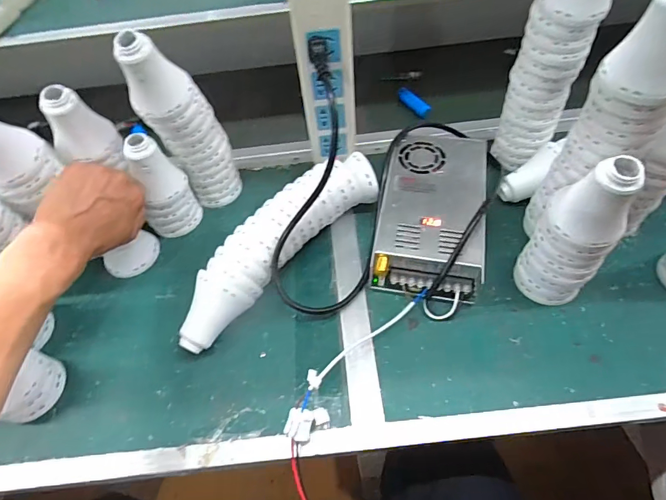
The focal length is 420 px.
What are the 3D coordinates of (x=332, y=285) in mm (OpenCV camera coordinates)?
(-1, 41, 475)

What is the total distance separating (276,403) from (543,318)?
11.31 inches

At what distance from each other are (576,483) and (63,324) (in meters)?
0.978

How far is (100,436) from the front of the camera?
403 mm

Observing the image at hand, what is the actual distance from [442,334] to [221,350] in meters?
0.232

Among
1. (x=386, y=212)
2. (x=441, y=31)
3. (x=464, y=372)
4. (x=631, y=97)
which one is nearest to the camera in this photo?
(x=631, y=97)

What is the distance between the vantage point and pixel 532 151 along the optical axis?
0.522 m

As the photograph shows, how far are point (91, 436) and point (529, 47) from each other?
59.2 centimetres

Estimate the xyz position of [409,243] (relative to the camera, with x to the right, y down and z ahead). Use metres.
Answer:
(0.081, -0.007, 0.444)

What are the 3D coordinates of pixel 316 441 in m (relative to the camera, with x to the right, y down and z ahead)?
(-0.015, 0.176, 0.383)

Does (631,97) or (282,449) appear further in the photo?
(282,449)

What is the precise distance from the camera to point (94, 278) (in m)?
0.505

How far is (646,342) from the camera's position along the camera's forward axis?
40.9cm

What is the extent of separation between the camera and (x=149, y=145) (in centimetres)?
45.5

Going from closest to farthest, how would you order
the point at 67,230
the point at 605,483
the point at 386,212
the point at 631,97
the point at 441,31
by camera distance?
the point at 631,97 < the point at 67,230 < the point at 386,212 < the point at 441,31 < the point at 605,483

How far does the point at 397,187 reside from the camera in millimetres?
487

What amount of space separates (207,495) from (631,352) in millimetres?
1030

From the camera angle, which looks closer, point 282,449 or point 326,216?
point 282,449

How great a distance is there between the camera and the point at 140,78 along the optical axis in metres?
0.397

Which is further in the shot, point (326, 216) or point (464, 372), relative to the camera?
point (326, 216)

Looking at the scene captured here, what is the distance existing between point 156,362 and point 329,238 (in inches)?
9.37

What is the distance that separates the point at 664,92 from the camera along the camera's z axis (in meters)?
0.314

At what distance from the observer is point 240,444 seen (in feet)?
1.270
